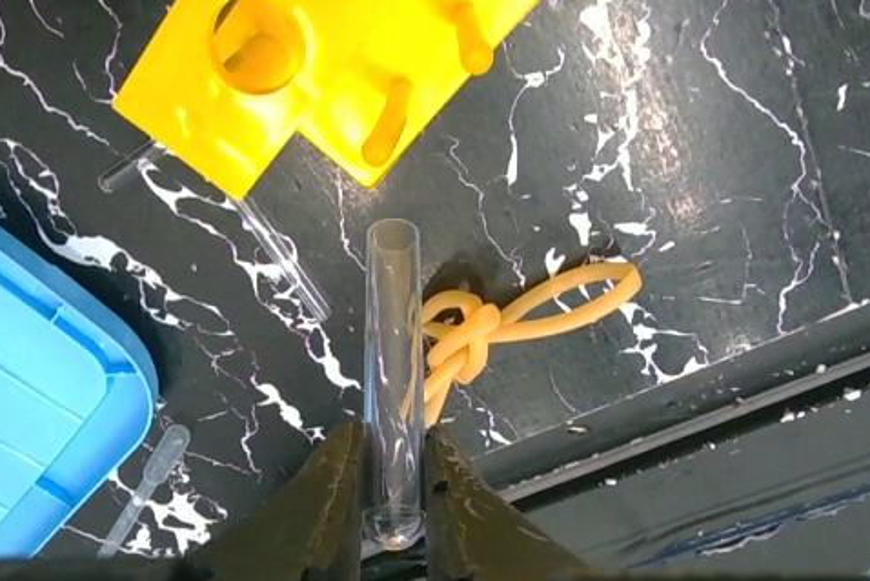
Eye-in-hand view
the tube at (x=394, y=363) real width:
0.5 inches
the tube at (x=394, y=363) z-depth:
5.7 inches
